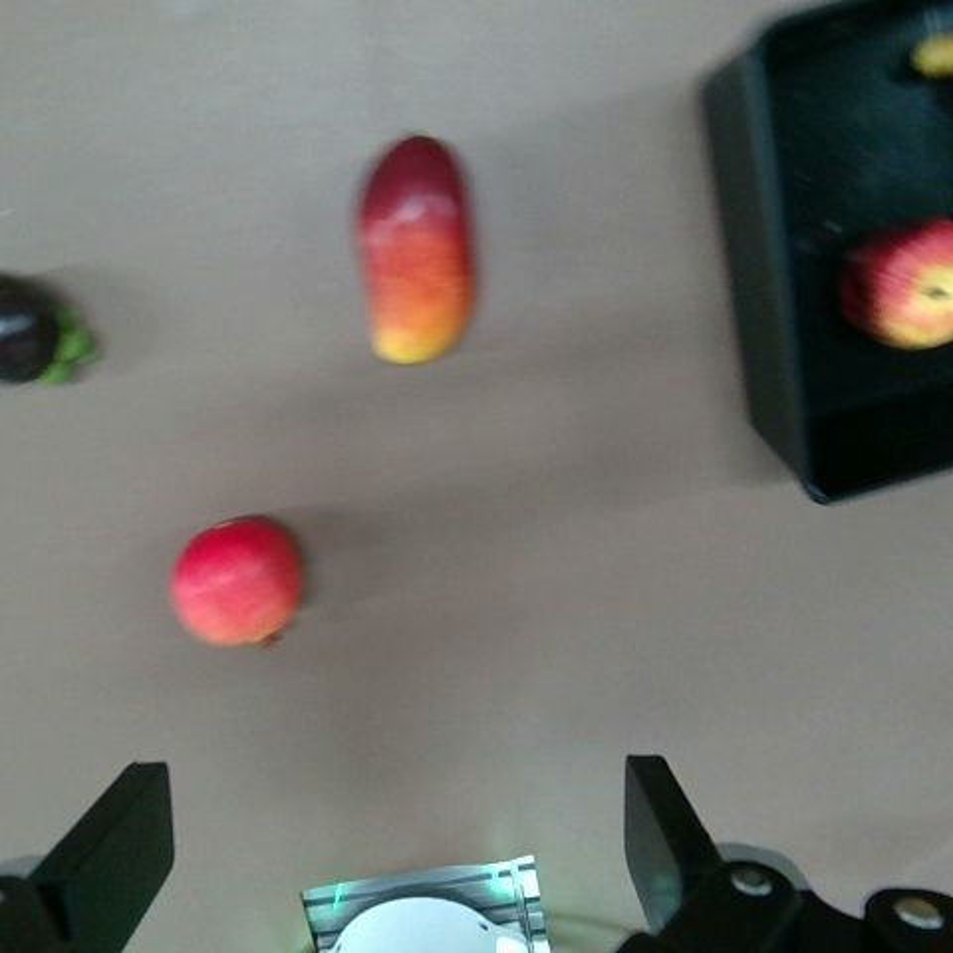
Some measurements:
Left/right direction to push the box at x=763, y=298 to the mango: left.
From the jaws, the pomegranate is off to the left as seen in the photo.
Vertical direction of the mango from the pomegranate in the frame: up
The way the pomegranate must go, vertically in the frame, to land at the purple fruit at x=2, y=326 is up.
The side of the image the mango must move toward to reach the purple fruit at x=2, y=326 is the left.
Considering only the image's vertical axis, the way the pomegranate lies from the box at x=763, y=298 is down.
